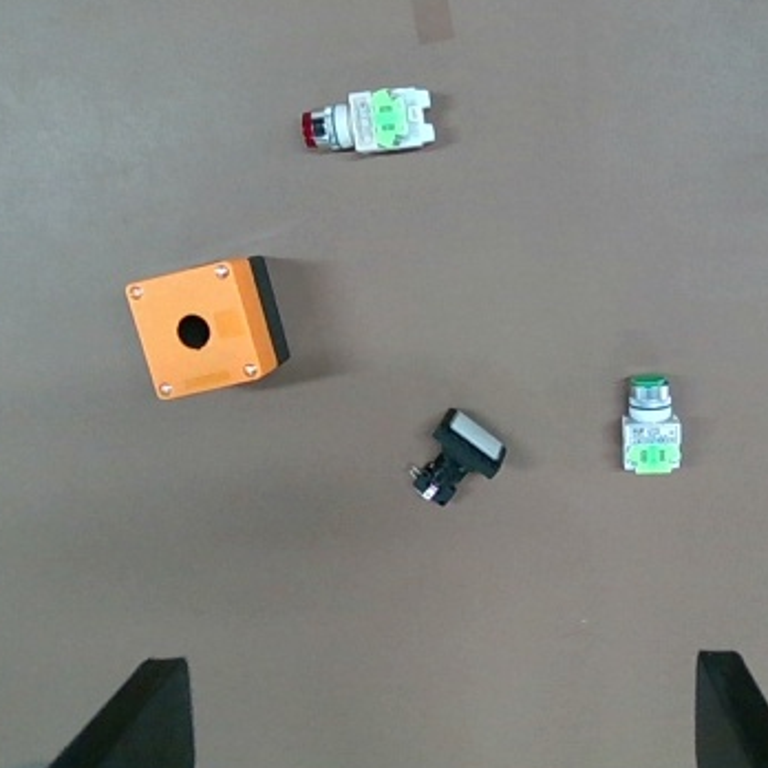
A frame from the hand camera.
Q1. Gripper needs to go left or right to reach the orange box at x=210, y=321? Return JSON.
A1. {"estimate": "left"}

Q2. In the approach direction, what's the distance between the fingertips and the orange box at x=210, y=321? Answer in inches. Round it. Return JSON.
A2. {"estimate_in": 15}

